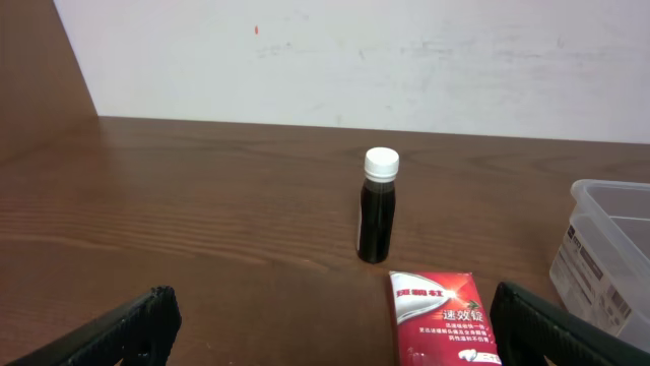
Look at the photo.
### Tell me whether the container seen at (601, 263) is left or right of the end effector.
Right.

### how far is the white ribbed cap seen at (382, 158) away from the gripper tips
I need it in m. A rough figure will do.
0.21 metres.

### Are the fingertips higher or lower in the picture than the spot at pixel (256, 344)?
Higher.

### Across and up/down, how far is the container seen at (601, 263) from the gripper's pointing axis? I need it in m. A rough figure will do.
Right: 0.20 metres and down: 0.09 metres.

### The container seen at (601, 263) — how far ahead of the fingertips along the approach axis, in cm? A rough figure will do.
12 centimetres.

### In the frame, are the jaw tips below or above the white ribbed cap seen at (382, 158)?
Below.

